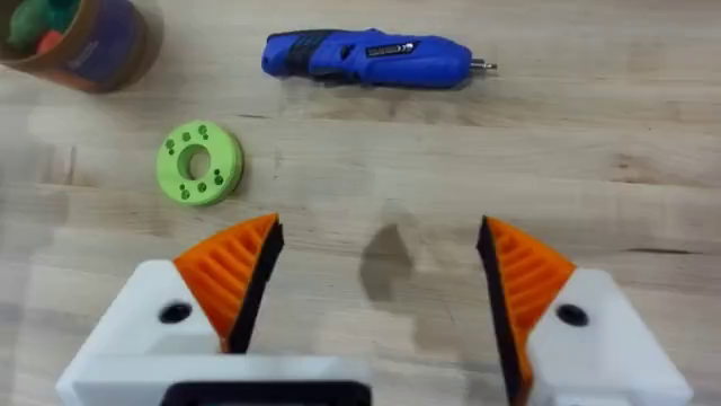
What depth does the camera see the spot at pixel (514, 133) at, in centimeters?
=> roughly 39.3 cm
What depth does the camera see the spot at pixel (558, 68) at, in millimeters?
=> roughly 395 mm
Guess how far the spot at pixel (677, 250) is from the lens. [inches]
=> roughly 14.0 in
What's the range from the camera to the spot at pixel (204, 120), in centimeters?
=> roughly 45.3 cm
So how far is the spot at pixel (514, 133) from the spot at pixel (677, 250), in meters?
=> roughly 0.171 m
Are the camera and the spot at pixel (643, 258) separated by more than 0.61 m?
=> nope
